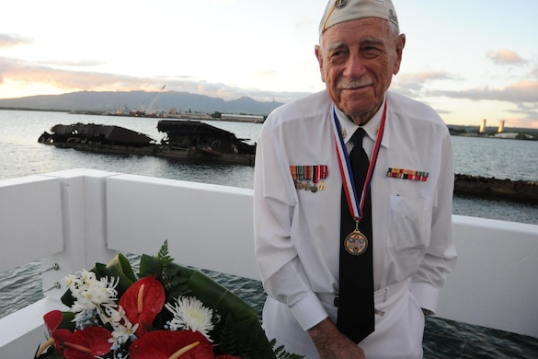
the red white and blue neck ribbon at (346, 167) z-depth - 1.39 m
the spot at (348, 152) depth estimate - 1.41 m
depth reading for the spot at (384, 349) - 1.41 m
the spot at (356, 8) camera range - 1.32 m
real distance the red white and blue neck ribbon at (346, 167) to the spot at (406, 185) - 0.18 m
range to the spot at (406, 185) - 1.40 m
